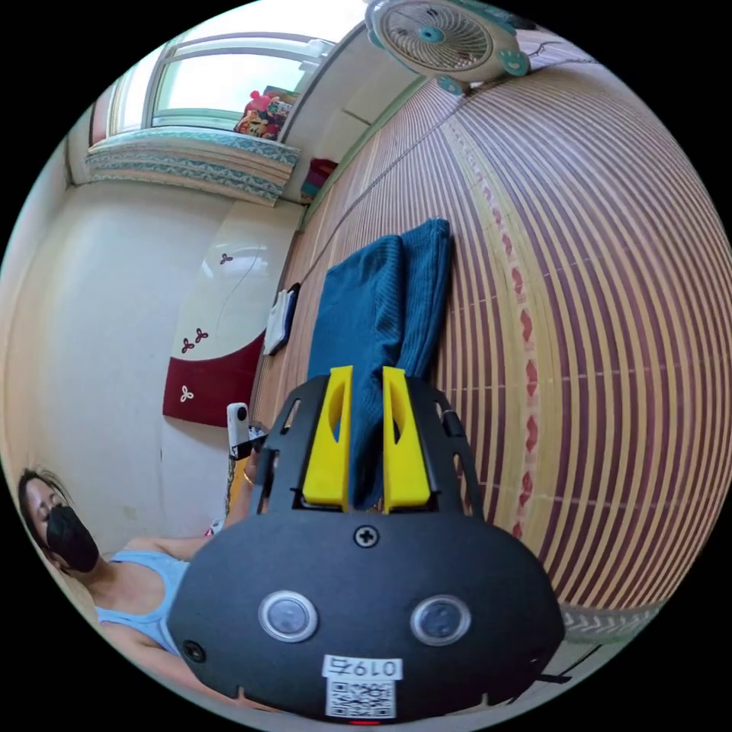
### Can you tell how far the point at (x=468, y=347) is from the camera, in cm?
roughly 18.5 centimetres

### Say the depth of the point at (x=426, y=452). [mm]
roughly 73 millimetres

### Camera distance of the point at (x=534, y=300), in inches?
roughly 5.1 inches

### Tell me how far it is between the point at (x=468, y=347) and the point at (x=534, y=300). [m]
roughly 0.074 metres

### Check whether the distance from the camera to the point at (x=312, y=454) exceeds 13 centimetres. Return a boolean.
false

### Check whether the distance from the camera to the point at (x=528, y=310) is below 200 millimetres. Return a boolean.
true

